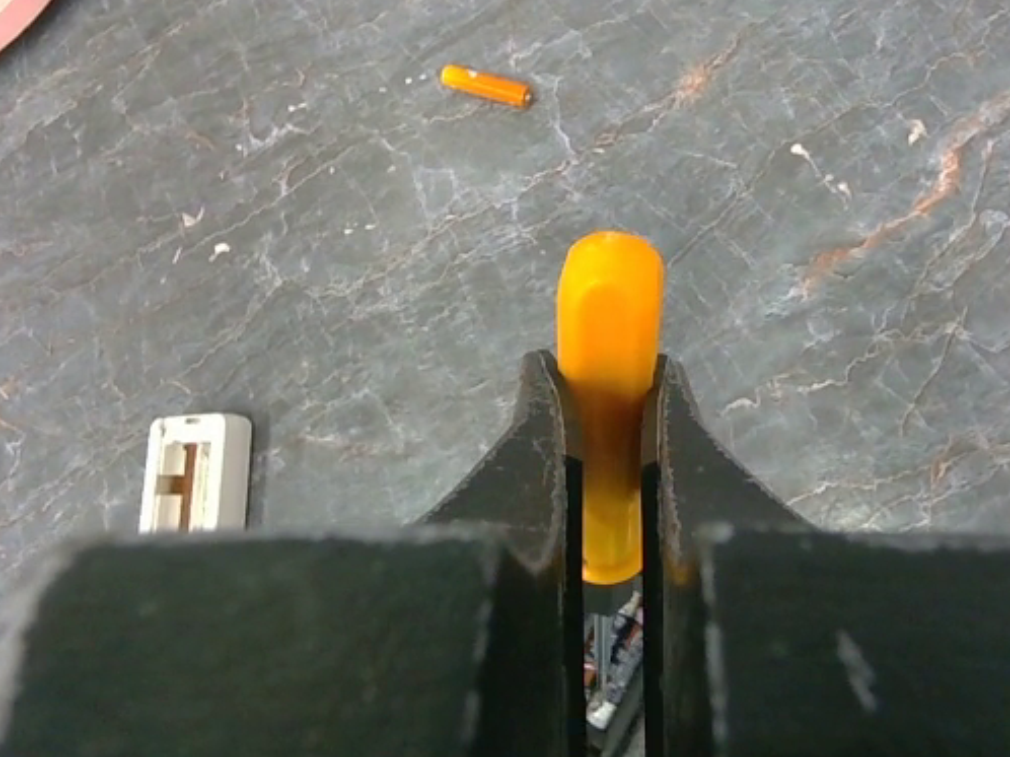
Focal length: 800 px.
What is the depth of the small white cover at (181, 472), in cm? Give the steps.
True size ≈ 4.0 cm
Endpoints: (144, 470), (247, 476)
Size in the image = √((247 - 144)² + (476 - 470)²) = 103 px
Depth = focal length × true size / size in the image = 800 × 4.0 / 103 = 31.1 cm
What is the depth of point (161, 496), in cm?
32.0
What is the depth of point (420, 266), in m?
0.347
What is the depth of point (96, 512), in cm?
34.3
